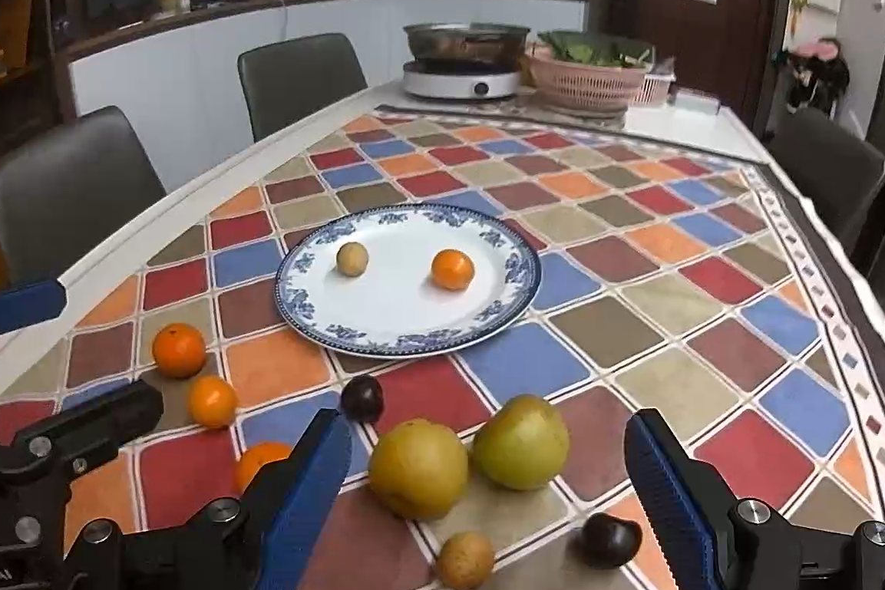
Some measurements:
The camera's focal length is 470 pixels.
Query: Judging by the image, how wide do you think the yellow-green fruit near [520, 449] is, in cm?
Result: 4.7 cm
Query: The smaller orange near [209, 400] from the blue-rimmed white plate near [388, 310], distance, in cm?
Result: 15.1 cm
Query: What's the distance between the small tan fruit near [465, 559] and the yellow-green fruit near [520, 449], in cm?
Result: 5.9 cm
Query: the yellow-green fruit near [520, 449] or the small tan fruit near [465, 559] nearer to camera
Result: The small tan fruit
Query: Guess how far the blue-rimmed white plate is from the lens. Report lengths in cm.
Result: 35.1 cm
